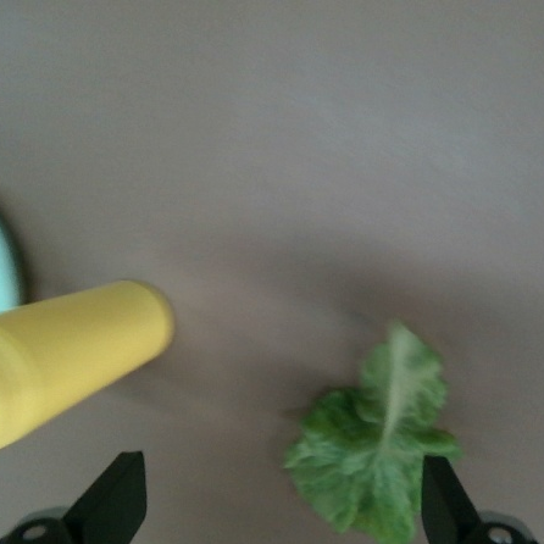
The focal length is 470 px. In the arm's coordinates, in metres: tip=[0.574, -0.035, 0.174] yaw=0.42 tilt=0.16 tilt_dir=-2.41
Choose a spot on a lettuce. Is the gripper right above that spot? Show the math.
Lettuce: at (355, 460)
Where the gripper would land: (338, 337)
Offset right in the image ≈ 0.014 m
Offset up in the image ≈ -0.084 m
Image right, in the arm's axes = (cos(yaw), sin(yaw)) = (cos(0.42), sin(0.42)) = (0.913, 0.408)
Image up, in the arm's axes = (-sin(yaw), cos(yaw)) = (-0.408, 0.913)
Move = offset right × image right + offset up × image up = 0.014 × (0.913, 0.408) + (-0.084) × (-0.408, 0.913) = (0.047, -0.071) m
Goal = tip + move = (0.574, -0.035) + (0.047, -0.071) = (0.621, -0.106) m
Length of the move = √(0.047² + (-0.071)²) = 0.085 m
Lined up (within 0.02 m)? 0.085 ≥ 0.02, so no
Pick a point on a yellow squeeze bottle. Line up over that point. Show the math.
Yellow squeeze bottle: at (7, 371)
Where the gripper would land: (338, 337)
Offset right in the image ≈ -0.134 m
Offset up in the image ≈ 0.019 m (measured in the arm's xy plane; from this camera angle, the point appears below the landing spot)
Image right, in the arm's axes = (cos(yaw), sin(yaw)) = (cos(0.42), sin(0.42)) = (0.913, 0.408)
Image up, in the arm's axes = (-sin(yaw), cos(yaw)) = (-0.408, 0.913)
Move = offset right × image right + offset up × image up = -0.134 × (0.913, 0.408) + 0.019 × (-0.408, 0.913) = (-0.130, -0.037) m
Goal = tip + move = (0.574, -0.035) + (-0.130, -0.037) = (0.444, -0.072) m
Length of the move = √((-0.130)² + (-0.037)²) = 0.135 m
Lined up before the move (within 0.02 m)? 0.135 ≥ 0.02, so no
